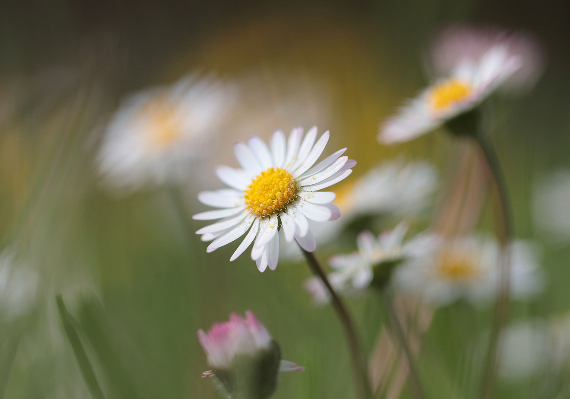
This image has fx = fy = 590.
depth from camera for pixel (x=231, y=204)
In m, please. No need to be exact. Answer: 0.09 meters
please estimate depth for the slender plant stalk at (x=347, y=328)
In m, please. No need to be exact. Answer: 0.07 meters
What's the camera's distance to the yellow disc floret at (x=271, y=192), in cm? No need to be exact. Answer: 8 centimeters
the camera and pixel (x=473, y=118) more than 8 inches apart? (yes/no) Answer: no
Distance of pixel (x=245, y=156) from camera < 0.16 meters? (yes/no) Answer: yes
